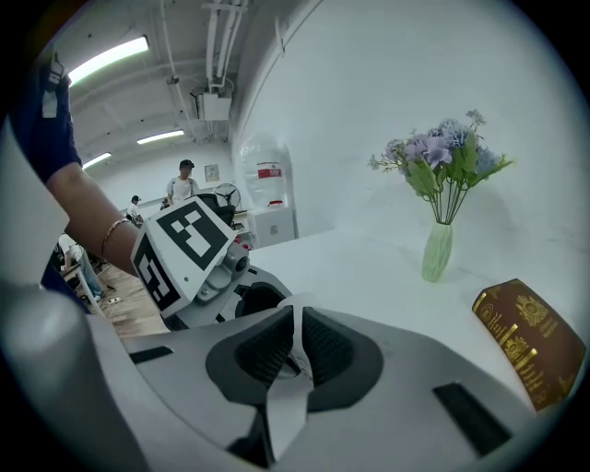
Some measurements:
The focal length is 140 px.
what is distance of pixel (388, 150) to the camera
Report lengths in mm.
Around 225 mm

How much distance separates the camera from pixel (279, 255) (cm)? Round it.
Around 45 cm

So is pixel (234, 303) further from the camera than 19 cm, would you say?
Nope

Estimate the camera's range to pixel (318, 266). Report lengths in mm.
Around 364 mm

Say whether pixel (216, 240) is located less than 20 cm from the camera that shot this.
Yep

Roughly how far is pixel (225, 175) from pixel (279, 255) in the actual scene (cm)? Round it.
Around 519 cm

